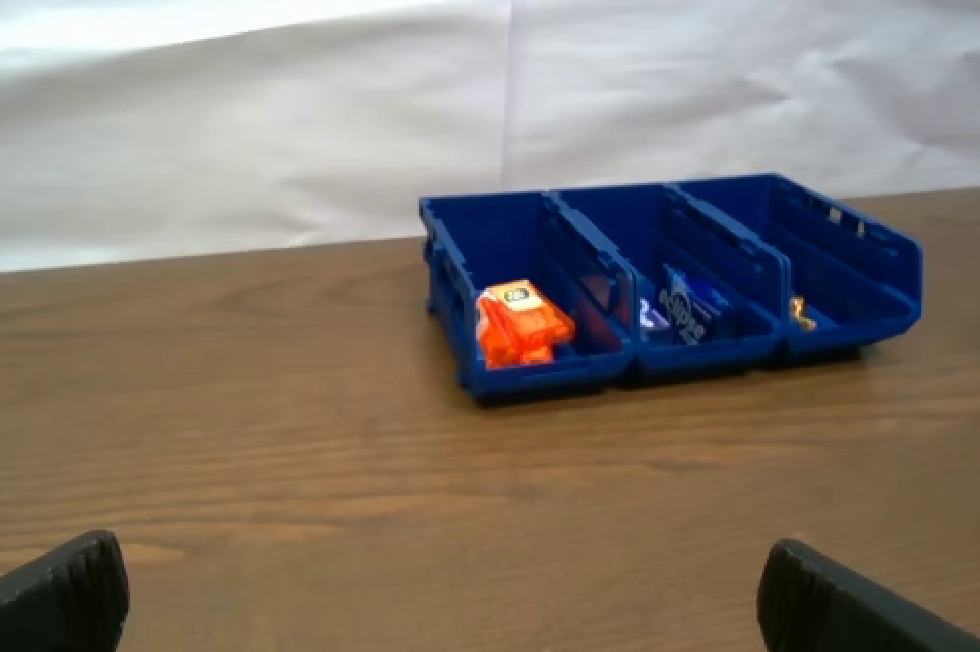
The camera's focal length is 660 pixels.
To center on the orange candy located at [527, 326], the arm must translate right.
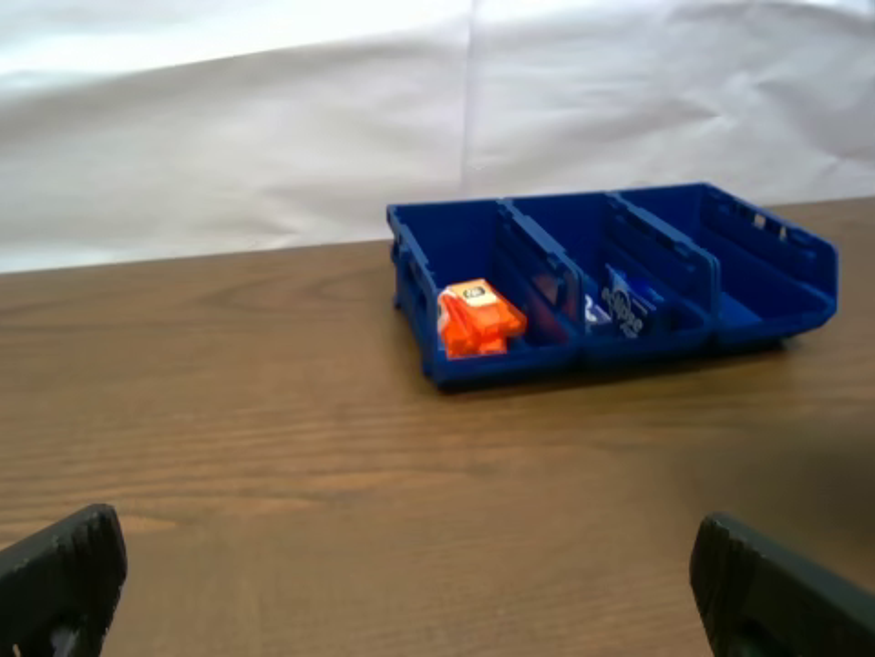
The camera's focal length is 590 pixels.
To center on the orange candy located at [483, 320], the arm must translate right.
